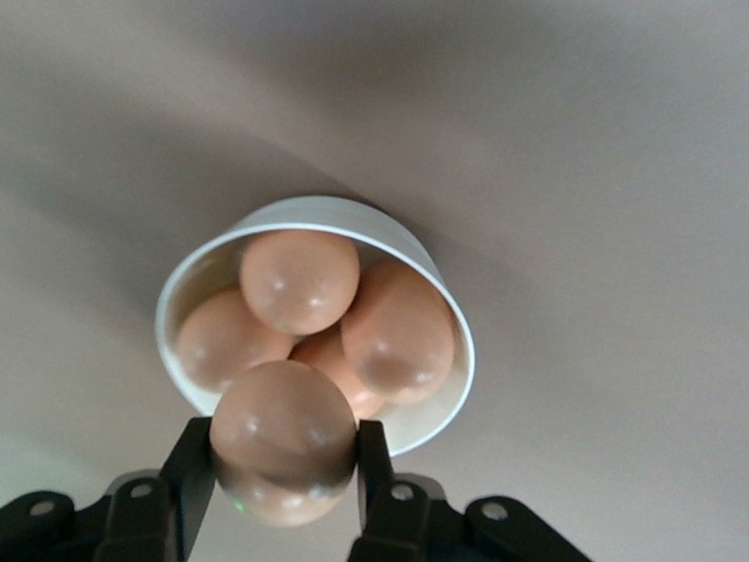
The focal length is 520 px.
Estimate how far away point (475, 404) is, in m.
0.257
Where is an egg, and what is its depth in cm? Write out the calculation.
Pixel: (283, 439)
Edge pixels: (283, 361), (283, 526)
Size in pixels = 526 − 361 = 165 px
True size ≈ 4.4 cm
Distance from the camera = focal length × true size / size in pixels = 520 × 4.4 / 165 = 13.9 cm
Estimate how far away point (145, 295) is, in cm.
25.0
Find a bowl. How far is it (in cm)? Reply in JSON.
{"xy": [463, 362], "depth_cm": 18.3}
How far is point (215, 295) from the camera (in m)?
0.198
